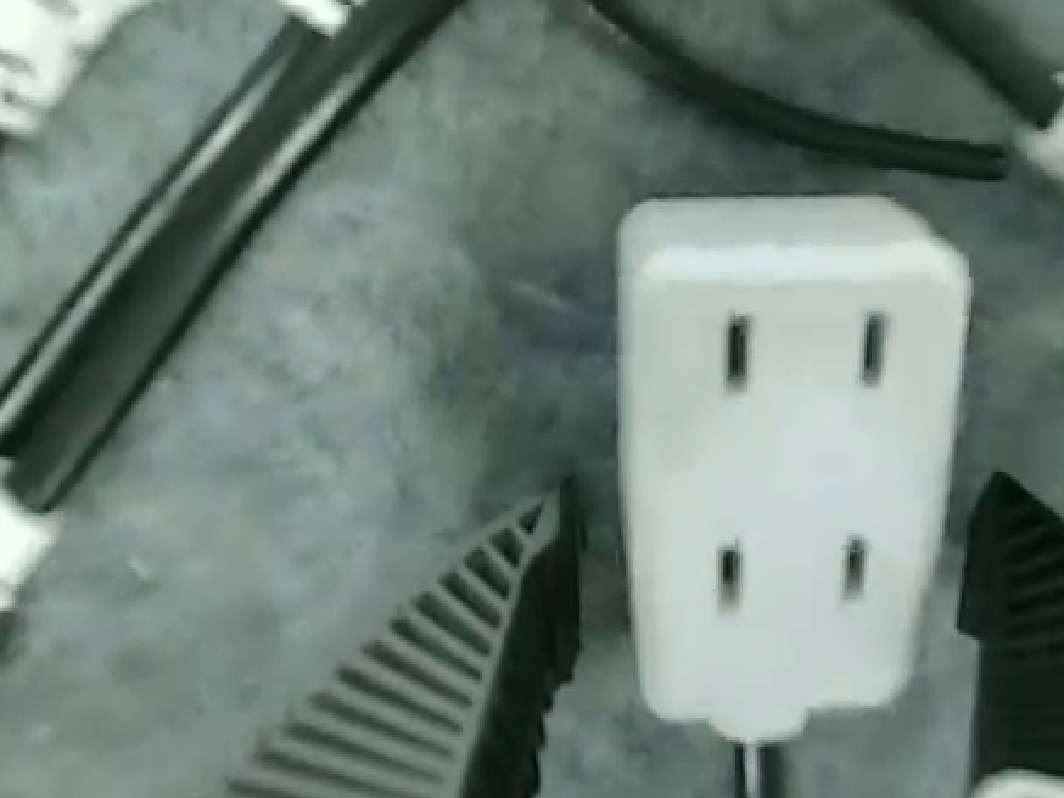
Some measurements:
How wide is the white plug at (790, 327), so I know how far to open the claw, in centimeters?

2.7

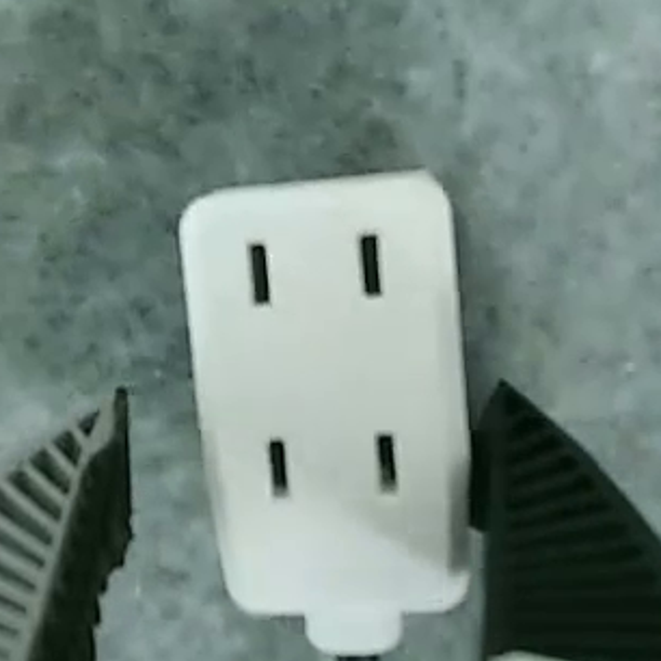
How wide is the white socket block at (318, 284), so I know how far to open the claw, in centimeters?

2.7

